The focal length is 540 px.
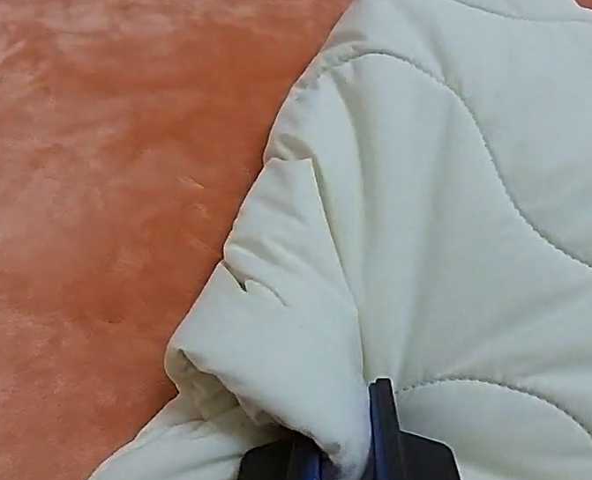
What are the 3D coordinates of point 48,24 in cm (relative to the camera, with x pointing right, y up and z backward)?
(-10.8, 9.3, -20.5)

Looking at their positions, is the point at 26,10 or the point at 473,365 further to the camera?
the point at 26,10

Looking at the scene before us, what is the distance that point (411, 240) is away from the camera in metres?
0.13

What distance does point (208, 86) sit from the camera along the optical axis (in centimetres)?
19.3

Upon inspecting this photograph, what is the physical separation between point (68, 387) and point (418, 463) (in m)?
0.08

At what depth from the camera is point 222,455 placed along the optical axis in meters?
0.10

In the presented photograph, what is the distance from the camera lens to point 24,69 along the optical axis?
0.602 ft

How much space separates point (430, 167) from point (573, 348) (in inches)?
2.27

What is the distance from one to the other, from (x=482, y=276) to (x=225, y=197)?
0.259 ft

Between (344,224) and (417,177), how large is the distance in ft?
0.08

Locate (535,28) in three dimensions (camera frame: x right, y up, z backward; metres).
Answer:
(0.078, 0.071, -0.158)

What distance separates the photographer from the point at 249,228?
0.408 ft

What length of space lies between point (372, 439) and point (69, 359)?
74 mm

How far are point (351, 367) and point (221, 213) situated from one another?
0.228 feet

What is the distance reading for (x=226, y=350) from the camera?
0.327 feet

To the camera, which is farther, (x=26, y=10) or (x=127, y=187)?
(x=26, y=10)

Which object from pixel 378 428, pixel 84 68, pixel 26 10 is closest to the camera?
pixel 378 428

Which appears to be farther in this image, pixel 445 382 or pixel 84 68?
pixel 84 68

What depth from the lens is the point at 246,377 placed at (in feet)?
0.32

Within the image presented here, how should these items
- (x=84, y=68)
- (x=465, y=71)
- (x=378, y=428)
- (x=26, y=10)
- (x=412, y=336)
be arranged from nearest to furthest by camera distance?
(x=378, y=428), (x=412, y=336), (x=465, y=71), (x=84, y=68), (x=26, y=10)

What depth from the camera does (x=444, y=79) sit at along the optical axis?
150 millimetres

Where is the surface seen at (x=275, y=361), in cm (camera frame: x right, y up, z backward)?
(-0.4, -2.2, -9.8)

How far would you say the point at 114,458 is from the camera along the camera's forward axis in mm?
106
